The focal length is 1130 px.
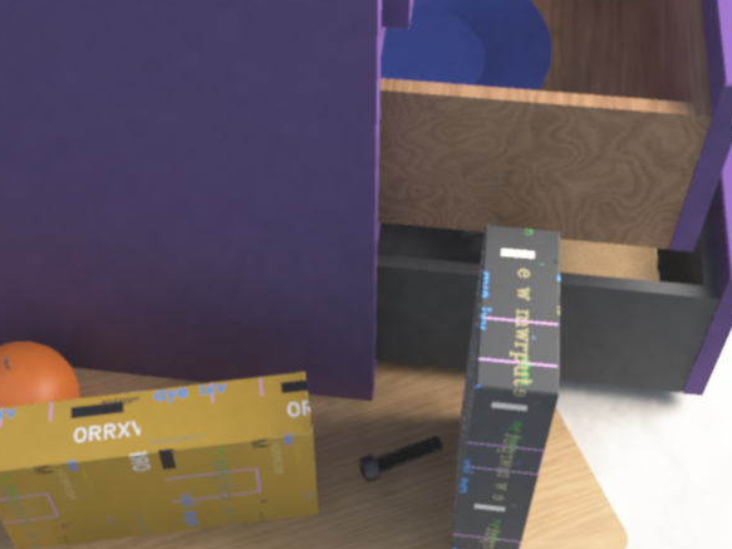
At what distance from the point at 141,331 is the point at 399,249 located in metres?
0.184

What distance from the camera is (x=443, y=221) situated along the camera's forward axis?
59.1 cm

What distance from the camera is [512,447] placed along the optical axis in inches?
20.83

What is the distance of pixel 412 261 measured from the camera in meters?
0.628

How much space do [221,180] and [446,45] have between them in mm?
192

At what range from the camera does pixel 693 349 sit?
2.133 feet

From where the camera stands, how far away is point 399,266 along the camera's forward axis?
2.052 feet

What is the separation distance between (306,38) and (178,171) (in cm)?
11.3

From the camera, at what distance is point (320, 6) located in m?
0.463

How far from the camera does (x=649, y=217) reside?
1.869ft

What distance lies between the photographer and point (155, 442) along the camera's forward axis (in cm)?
57.2

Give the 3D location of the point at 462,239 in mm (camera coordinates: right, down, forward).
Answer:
(65, -24, 756)

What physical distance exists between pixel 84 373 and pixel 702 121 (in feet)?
1.326

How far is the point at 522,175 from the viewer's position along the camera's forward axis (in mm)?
557

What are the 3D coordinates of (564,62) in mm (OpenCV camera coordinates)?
(117, -126, 671)

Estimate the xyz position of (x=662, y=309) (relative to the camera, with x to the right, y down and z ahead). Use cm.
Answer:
(16.2, 1.9, 62.5)
